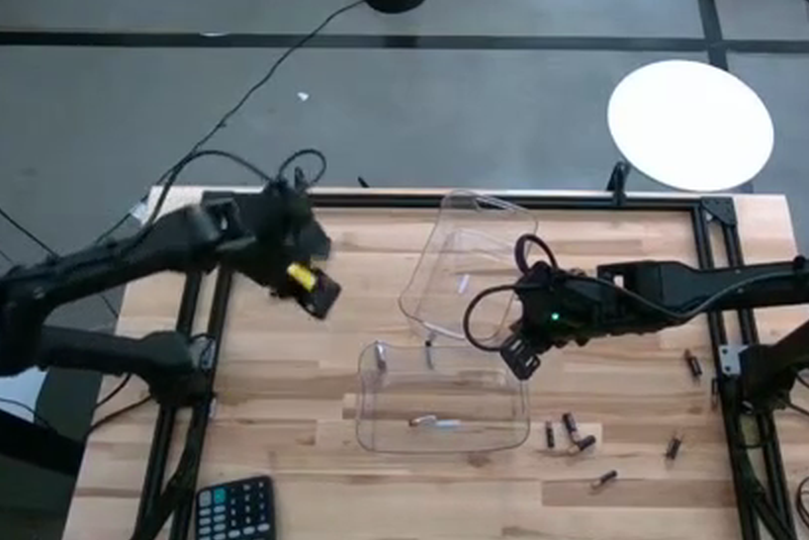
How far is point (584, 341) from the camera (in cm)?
79.6
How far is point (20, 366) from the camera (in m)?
0.72
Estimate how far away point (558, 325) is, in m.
0.80
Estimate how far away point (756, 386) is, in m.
0.89
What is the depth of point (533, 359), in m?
0.81
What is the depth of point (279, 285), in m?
0.86
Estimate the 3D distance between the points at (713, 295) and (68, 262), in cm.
70.2
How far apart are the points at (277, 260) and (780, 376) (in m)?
0.71
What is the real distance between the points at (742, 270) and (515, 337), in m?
0.28
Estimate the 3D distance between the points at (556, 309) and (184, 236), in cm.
43.5
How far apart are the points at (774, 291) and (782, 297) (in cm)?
1.3
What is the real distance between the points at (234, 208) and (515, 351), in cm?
39.3
